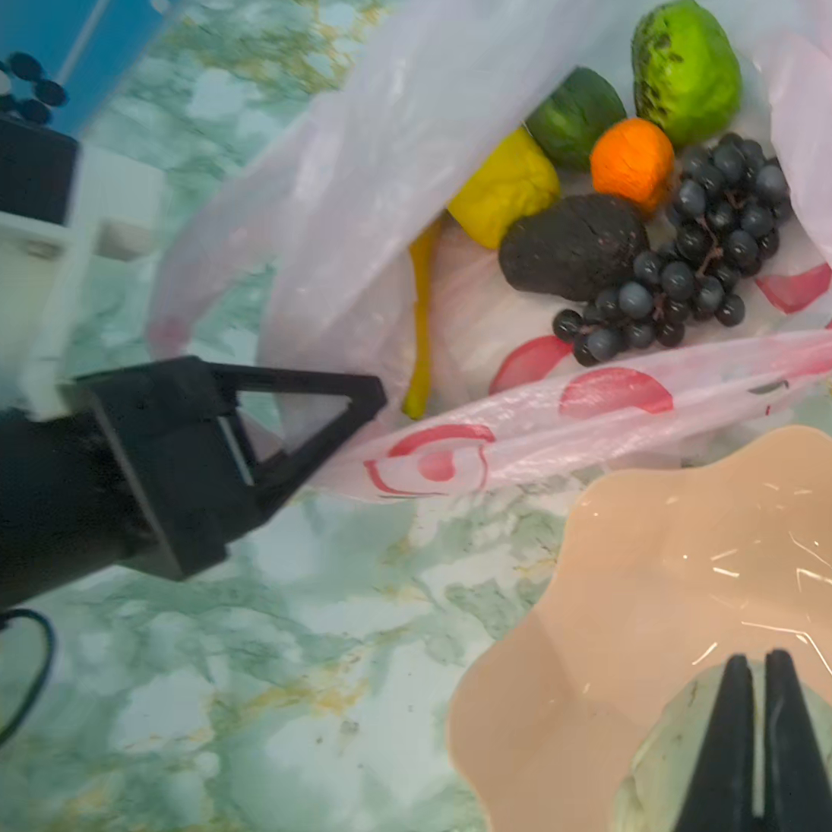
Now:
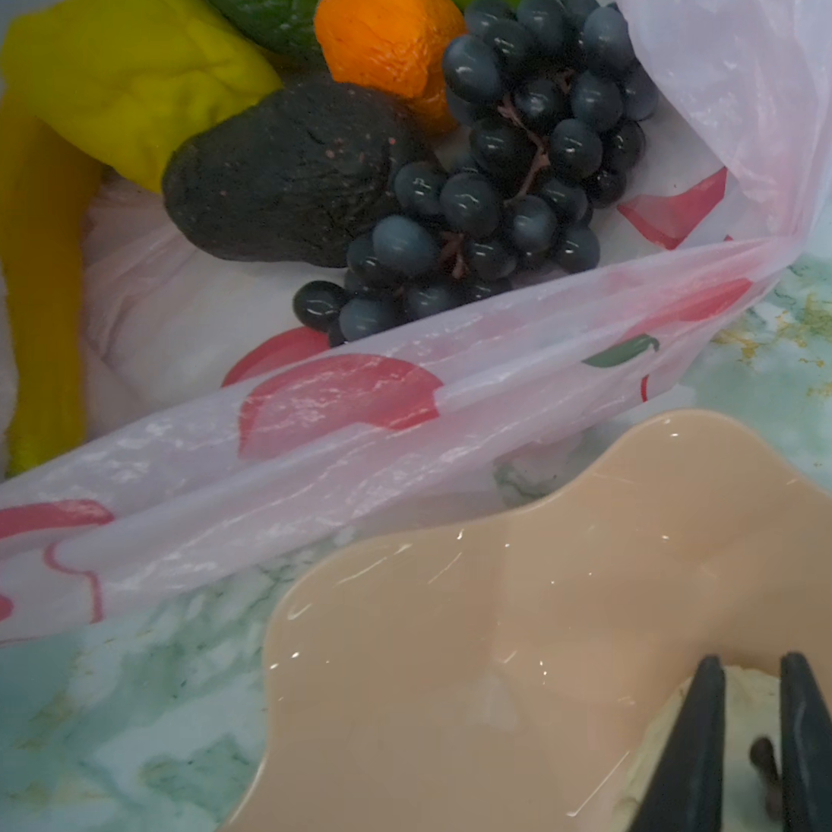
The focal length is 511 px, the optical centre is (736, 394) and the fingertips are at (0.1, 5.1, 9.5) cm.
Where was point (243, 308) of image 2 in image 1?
[516, 319]
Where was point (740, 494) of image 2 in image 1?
[822, 480]
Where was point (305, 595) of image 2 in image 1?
[588, 493]
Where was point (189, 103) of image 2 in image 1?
[517, 198]
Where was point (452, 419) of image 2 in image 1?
[673, 412]
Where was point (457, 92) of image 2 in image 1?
[676, 209]
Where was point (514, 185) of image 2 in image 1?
[697, 265]
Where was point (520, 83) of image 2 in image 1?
[713, 205]
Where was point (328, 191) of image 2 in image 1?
[594, 262]
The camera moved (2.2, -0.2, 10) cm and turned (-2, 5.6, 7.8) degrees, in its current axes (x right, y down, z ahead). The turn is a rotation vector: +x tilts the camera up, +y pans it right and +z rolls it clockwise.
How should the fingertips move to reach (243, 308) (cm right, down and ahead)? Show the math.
Same point in image 1: (516, 319)
Lens distortion: small
Corrected for the turn = (516, 319) rotated by (2, -5.6, -7.8) degrees = (443, 332)
Parallax in x = 443 - 243 = 200 px
Pixels from centre = 443 - 736 = -293 px
Depth = (focal length · move right - pixels from centre · move ahead) / parallax = (511 · 2.2 - (-293) · 10) / 200 = (1124.2 - (-2930)) / 200 = 4054.2 / 200 = 20.3 cm
Right of the camera ≈ -19.8 cm
Down from the camera ≈ -3.2 cm
Offset = (right, down, depth) - fingertips = (-19.8, -3.2, 20.3) - (0.1, 5.1, 9.5) = (-19.9, -8.3, 10.8) cm
Between the fingers? no
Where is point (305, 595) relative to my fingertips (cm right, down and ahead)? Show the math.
Same point in image 1: (588, 493)
Lens distortion: small
Corrected for the turn = (588, 493) rotated by (2, -5.6, -7.8) degrees = (548, 501)
Parallax in x = 548 - 305 = 243 px
Pixels from centre = 548 - 736 = -188 px
Depth = (focal length · move right - pixels from centre · move ahead) / parallax = (511 · 2.2 - (-188) · 10) / 243 = (1124.2 - (-1880)) / 243 = 3004.2 / 243 = 12.4 cm
Right of the camera ≈ -10.6 cm
Down from the camera ≈ 4.5 cm
Offset = (right, down, depth) - fingertips = (-10.6, 4.5, 12.4) - (0.1, 5.1, 9.5) = (-10.7, -0.6, 2.9) cm
Between the fingers? no
